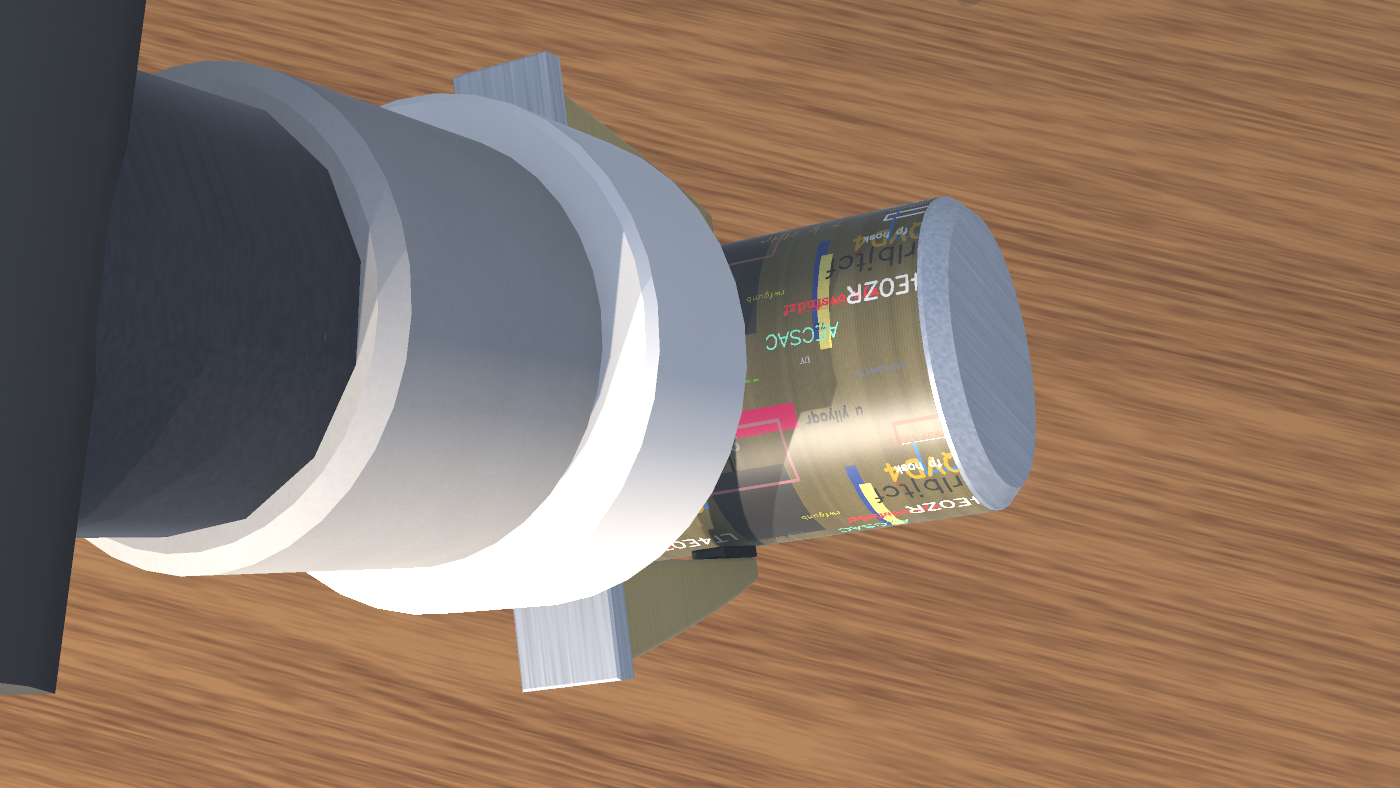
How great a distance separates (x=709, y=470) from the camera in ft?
1.026

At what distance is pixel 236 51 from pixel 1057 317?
27.9cm

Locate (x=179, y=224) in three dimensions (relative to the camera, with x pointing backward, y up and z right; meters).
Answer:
(-0.207, 0.019, -0.057)

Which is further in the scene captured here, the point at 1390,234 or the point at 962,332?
the point at 1390,234

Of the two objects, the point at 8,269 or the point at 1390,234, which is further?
the point at 1390,234

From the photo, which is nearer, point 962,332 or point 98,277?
point 98,277

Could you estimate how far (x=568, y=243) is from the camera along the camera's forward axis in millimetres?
283

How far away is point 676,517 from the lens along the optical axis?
1.024 ft

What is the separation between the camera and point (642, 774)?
563 mm

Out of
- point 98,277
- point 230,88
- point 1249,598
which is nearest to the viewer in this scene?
point 98,277

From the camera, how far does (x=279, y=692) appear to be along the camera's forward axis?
57.1cm

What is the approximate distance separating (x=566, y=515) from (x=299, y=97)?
7.9 cm

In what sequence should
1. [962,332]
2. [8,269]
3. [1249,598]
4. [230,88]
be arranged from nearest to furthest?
[8,269] → [230,88] → [962,332] → [1249,598]

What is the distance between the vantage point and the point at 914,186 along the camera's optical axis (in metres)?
0.599

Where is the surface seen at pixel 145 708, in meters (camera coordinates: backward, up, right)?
(-0.571, -0.095, -0.168)

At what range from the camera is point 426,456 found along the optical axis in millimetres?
250

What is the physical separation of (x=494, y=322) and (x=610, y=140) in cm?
12.1

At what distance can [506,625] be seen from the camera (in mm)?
573

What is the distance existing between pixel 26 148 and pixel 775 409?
0.705 ft

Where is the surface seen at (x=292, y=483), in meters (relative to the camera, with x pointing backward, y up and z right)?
(-0.240, -0.011, -0.052)

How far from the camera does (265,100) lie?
246 millimetres

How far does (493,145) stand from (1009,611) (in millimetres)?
317

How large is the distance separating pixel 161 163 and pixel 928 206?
0.202 meters
